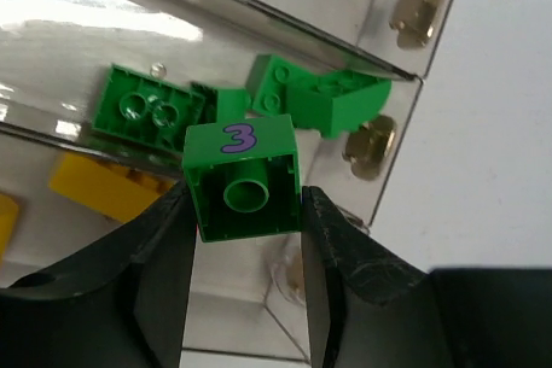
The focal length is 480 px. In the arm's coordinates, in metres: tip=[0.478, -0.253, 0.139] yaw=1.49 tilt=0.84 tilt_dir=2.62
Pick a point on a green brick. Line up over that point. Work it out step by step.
Green brick: at (242, 168)
Where the gripper would land: (249, 195)
Error right in the picture ≈ -0.006 m
Error up in the picture ≈ 0.012 m
Picture right, in the arm's axes = (cos(yaw), sin(yaw)) = (cos(1.49), sin(1.49)) = (0.081, 0.997)
Picture up, in the arm's axes = (-sin(yaw), cos(yaw)) = (-0.997, 0.081)
Move = error right * picture right + error up * picture up = -0.006 * (0.081, 0.997) + 0.012 * (-0.997, 0.081) = (-0.012, -0.005) m
Target = tip + move = (0.478, -0.253) + (-0.012, -0.005) = (0.466, -0.258) m
Distance to move = sqrt((-0.012)^2 + (-0.005)^2) = 0.013 m
Already lined up (within 0.02 m)? 0.013 < 0.02, so yes
